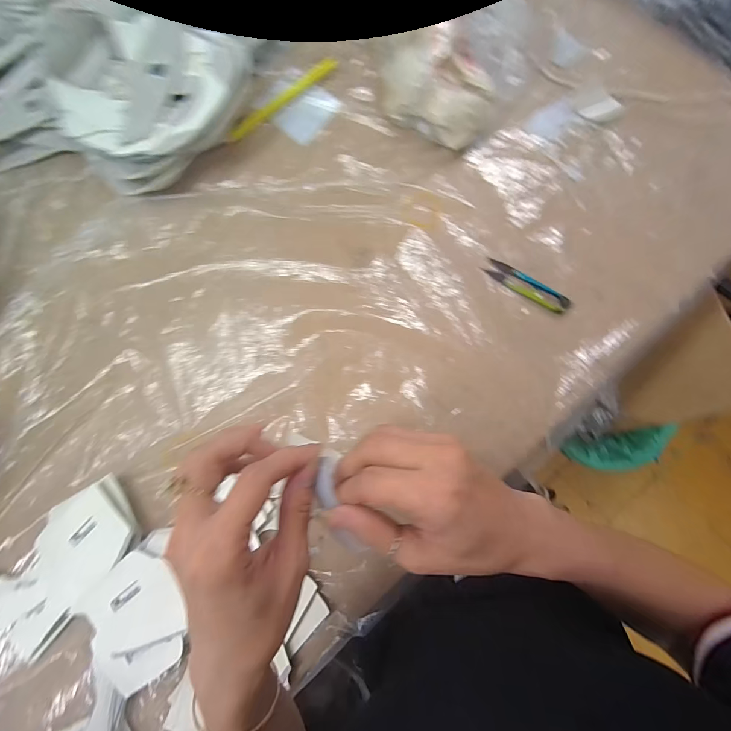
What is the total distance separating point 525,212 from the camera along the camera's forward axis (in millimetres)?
374

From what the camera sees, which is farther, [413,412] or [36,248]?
[36,248]

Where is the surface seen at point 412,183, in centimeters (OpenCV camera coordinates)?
(5.4, -20.9, 39.0)

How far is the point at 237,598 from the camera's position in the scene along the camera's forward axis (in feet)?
0.52

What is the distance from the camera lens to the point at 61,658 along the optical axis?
363 mm

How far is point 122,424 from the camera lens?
0.40m

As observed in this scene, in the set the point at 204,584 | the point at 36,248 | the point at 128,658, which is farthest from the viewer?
the point at 36,248

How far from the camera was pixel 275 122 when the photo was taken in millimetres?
407

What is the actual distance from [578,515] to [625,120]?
1001 millimetres

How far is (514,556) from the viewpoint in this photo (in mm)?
193

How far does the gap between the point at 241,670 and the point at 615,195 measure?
516 mm

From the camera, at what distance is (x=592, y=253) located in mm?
367

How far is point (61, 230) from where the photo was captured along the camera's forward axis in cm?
42.0

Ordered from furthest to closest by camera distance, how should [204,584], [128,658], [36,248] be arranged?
[36,248]
[128,658]
[204,584]

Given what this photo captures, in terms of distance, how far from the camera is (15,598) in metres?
0.38

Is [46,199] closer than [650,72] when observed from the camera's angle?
No

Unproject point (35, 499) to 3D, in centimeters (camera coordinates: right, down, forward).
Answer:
(-39.1, 15.9, 40.3)

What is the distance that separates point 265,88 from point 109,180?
217 mm

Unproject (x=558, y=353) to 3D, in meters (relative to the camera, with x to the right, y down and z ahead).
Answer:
(0.200, -0.013, 0.353)

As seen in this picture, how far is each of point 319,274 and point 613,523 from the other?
1119mm

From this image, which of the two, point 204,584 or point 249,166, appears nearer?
point 204,584

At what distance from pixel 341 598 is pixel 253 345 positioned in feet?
0.93

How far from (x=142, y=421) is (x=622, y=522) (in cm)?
122.9
